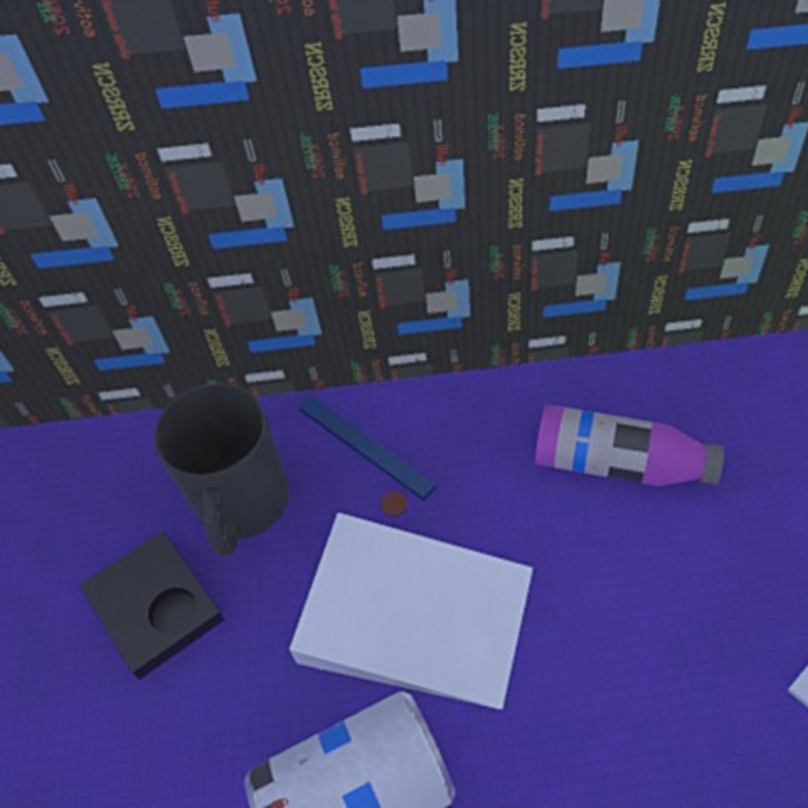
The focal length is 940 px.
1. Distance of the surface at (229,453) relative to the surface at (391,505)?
0.136 m.
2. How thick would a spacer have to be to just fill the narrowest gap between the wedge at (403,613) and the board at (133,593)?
0.061 m.
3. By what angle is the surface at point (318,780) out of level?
4°.
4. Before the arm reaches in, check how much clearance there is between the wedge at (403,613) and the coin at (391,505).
0.019 m.
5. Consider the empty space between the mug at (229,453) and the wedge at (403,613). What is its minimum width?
0.049 m.
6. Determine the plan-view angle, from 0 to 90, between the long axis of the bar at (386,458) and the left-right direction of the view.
42°.
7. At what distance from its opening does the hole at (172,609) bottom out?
0.012 m.
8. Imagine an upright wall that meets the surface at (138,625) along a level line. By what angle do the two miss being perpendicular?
1°.
